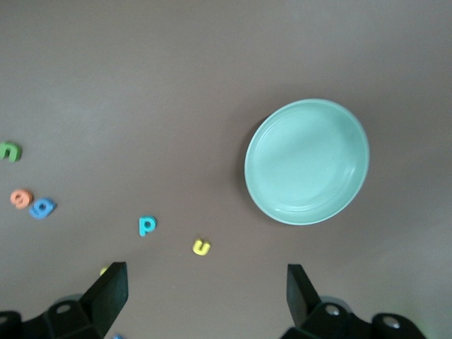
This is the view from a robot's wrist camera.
Along the gripper's axis, how far is the round mint-green plate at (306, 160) ahead of the jaws? No need to be exact. Reply in plain English. About 11 in.
Lateral shift needed to align the end effector with the round mint-green plate? No need to be exact. Reply in plain English. I'd say 6 in to the right.
